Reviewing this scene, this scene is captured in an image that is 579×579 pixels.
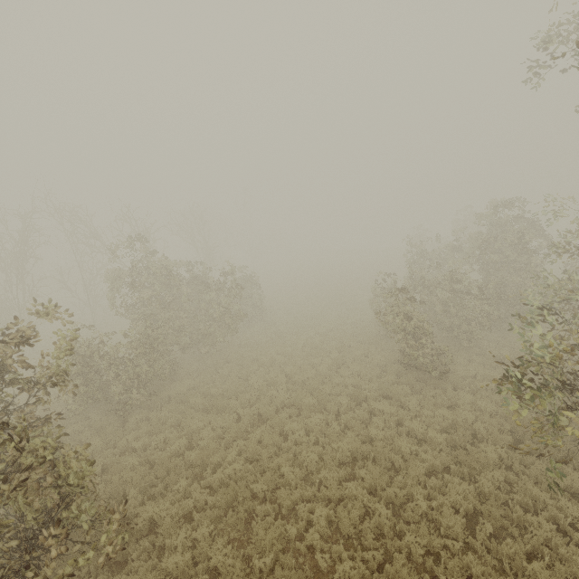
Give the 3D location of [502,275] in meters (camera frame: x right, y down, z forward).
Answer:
(12.17, -0.80, 16.53)

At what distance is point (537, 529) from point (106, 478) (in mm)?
12575

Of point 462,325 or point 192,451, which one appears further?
point 462,325

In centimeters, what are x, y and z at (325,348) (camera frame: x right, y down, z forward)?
(220, 364, 1780)

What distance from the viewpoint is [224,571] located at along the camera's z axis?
6.52m

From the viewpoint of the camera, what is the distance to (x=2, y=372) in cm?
653

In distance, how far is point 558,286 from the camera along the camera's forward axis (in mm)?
10023

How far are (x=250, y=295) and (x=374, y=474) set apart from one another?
1711 centimetres

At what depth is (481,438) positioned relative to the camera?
9.88 metres

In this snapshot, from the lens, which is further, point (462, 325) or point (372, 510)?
point (462, 325)

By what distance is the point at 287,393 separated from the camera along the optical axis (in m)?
13.9

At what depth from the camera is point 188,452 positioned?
411 inches

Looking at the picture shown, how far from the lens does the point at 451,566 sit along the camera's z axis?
6.17 metres

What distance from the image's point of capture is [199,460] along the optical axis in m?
9.91

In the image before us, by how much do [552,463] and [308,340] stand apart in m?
13.8

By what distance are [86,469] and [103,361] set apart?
7.90 meters

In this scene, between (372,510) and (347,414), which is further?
(347,414)

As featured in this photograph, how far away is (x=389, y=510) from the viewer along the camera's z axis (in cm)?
727

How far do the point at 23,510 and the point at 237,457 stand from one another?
586 cm

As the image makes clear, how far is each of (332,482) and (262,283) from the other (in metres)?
32.2

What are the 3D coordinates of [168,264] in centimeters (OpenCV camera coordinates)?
(-655, -135, 1570)

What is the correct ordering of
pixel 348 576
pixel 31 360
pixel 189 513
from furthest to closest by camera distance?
pixel 31 360 → pixel 189 513 → pixel 348 576

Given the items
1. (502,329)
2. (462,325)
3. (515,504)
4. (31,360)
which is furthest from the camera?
(31,360)
